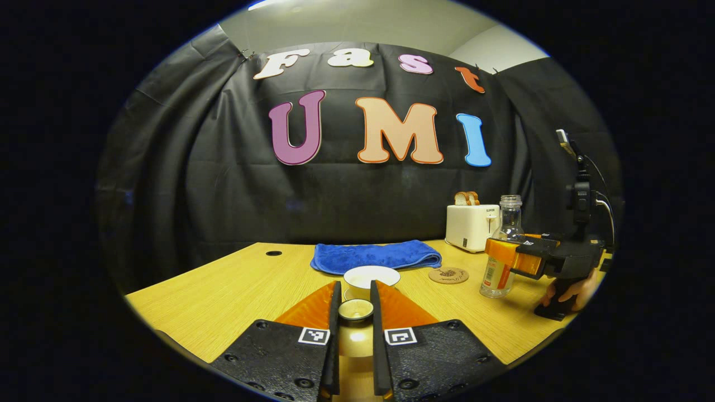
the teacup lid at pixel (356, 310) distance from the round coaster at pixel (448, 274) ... 32 centimetres.
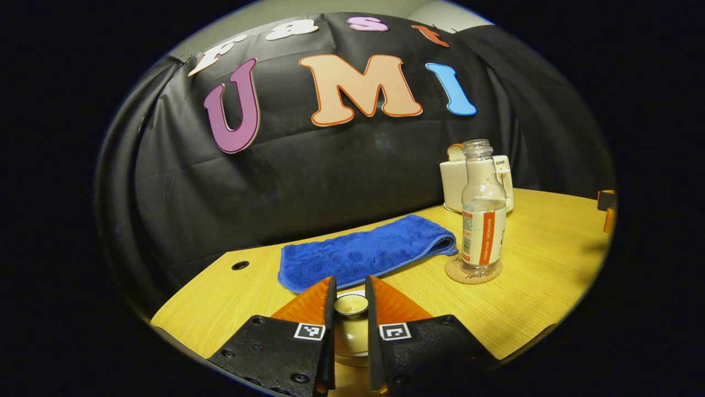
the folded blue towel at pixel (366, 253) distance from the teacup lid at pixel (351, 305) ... 19 centimetres.
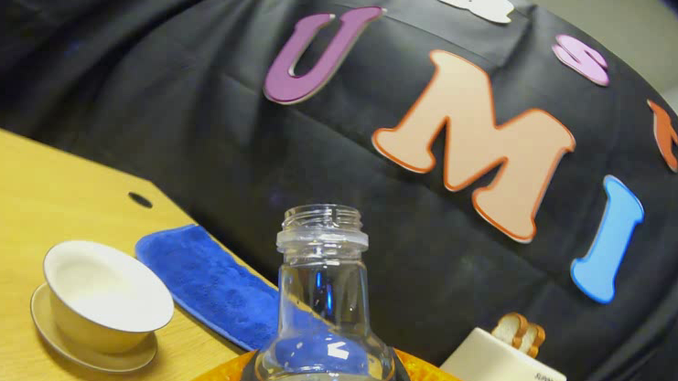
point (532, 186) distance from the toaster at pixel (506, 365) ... 36 centimetres.
